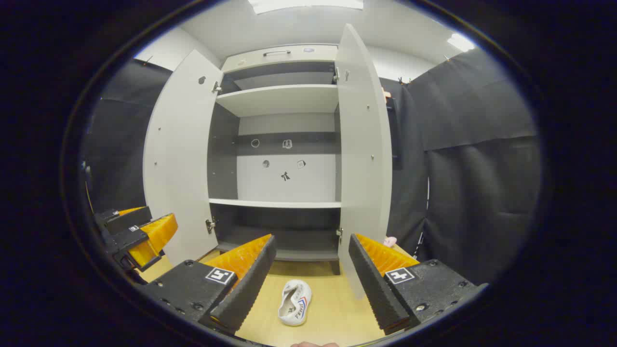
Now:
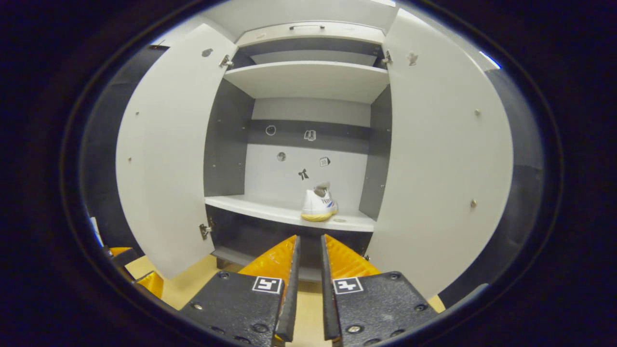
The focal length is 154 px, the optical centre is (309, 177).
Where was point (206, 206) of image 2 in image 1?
[210, 205]
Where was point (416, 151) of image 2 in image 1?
[352, 141]
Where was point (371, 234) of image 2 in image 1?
[339, 210]
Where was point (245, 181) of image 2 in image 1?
[237, 187]
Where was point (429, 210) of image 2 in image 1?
[361, 173]
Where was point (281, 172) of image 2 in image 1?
[267, 176]
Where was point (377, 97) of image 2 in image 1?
[336, 107]
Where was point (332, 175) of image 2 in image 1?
[308, 174]
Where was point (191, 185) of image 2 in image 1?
[198, 187]
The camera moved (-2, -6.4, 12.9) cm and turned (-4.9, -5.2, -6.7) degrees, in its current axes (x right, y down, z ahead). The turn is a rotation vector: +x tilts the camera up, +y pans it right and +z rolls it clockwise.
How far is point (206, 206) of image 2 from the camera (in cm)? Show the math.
Same point in image 1: (210, 205)
Lens distortion: too large to triangulate
Depth by eye: about 37.2 cm
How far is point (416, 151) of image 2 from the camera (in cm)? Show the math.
Same point in image 1: (352, 141)
Lens distortion: too large to triangulate
Depth by eye: about 18.6 cm
